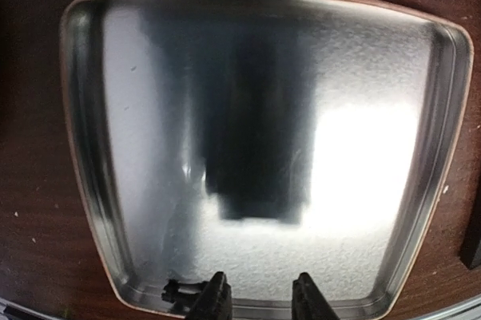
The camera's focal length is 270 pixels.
Q: Left/right offset of the metal tray at (92, 145) with respect to the end effector? In centimeters, please.
A: 7.9 left
Q: The metal tray at (92, 145) is how far from the camera? In centimeters, please. Digits only.
A: 10.9
Q: For the tool to point directly at the metal tray at (92, 145), does it move up or down in the camera picture?
A: up
